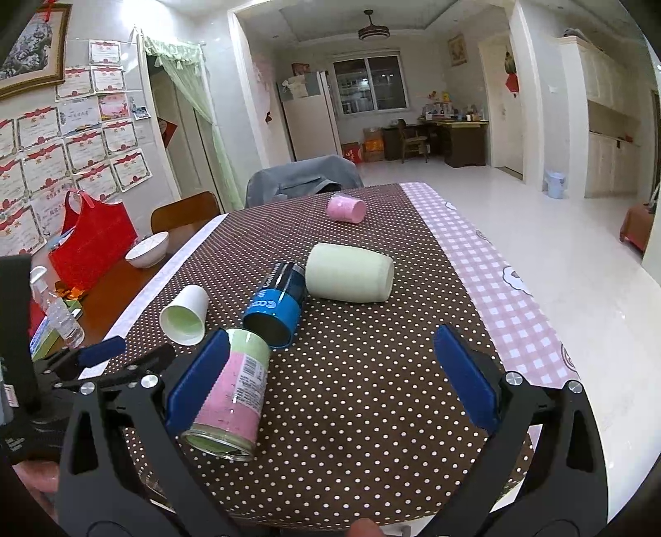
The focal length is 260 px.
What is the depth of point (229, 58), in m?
1.77
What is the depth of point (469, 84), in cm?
306.4
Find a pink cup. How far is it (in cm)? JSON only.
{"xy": [343, 207], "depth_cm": 55.6}
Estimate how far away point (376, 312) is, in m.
0.33
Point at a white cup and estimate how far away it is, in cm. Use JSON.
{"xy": [182, 317], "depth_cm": 33.3}
